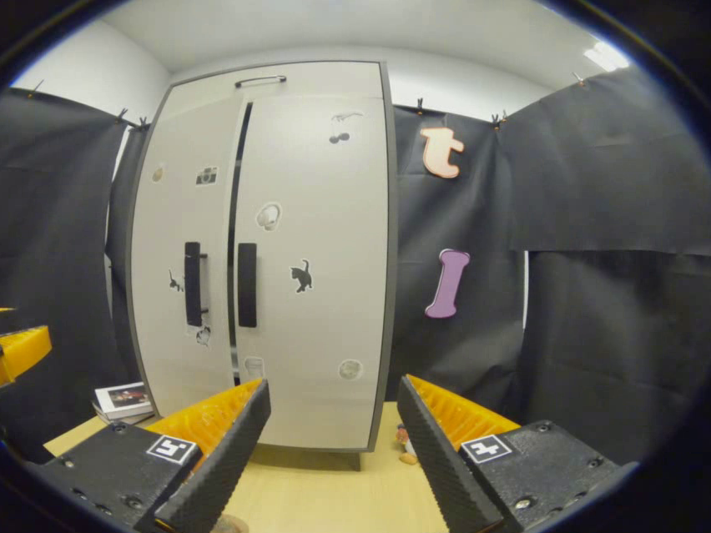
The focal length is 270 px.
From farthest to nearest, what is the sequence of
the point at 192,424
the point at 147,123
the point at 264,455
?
the point at 147,123, the point at 264,455, the point at 192,424

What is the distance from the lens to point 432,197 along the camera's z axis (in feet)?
3.21

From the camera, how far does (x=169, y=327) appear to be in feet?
1.28

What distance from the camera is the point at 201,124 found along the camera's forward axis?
15.12 inches

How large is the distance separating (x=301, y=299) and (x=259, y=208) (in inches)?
6.82

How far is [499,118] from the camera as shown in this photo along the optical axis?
98.3cm

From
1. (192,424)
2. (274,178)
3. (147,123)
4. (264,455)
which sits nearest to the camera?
(192,424)

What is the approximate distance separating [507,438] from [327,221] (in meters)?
0.38

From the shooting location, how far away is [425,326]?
97.4 cm

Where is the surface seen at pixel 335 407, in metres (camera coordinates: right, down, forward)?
(-0.029, 0.284, 0.413)

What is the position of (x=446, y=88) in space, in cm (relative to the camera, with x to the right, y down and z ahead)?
(47.8, -100.3, 98.3)

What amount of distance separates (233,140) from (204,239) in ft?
0.68

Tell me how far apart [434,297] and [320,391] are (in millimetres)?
680

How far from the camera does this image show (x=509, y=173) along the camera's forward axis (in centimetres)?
96.0

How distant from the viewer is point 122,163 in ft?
2.89

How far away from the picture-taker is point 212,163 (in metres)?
0.39

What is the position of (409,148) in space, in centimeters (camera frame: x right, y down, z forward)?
(23.0, -54.9, 97.9)

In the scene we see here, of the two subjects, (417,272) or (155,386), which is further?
(417,272)

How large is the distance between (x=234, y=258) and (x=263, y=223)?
0.247ft

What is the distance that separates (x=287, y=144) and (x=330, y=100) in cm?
13.7

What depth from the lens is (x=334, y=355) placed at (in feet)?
1.33

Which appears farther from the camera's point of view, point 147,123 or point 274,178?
point 147,123
